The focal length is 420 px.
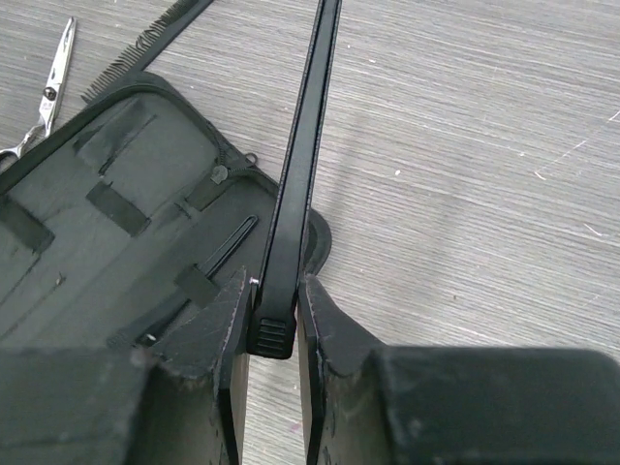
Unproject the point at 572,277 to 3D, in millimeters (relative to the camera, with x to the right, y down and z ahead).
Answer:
(166, 29, 274)

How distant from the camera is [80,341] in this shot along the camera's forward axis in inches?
9.94

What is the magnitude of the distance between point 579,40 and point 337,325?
33.8 cm

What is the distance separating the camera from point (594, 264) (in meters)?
0.276

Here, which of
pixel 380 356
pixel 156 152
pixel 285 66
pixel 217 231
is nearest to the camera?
pixel 380 356

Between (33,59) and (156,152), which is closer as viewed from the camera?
(156,152)

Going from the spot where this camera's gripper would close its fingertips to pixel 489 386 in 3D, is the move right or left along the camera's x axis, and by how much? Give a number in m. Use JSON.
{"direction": "right", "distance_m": 0.026}

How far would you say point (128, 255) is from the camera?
26.9 cm

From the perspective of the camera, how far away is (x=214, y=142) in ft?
0.938

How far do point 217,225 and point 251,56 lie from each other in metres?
0.138

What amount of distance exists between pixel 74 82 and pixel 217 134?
0.424 ft

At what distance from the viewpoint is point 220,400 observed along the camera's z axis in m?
0.082

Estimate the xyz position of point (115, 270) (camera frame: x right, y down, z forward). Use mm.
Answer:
(-127, 25, 266)

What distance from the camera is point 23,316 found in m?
0.259

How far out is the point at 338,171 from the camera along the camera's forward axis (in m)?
0.293

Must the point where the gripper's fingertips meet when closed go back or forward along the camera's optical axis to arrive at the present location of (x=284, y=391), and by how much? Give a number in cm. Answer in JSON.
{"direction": "forward", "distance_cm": 10.6}

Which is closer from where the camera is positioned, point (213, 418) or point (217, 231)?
point (213, 418)

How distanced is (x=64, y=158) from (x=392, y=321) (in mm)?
244

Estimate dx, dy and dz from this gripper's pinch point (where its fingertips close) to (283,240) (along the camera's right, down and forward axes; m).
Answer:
(0.003, -0.015, -0.022)

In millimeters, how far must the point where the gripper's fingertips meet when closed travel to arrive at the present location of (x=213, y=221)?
137

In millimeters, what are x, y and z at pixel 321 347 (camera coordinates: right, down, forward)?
(2, 22, 79)

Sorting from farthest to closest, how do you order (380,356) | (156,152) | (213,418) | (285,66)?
(285,66) → (156,152) → (213,418) → (380,356)

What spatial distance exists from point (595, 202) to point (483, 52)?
0.132 metres

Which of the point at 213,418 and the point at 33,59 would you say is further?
the point at 33,59

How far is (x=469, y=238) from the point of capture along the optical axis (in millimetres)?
280

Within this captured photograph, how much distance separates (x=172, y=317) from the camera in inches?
10.20

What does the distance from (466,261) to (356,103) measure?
0.441 ft
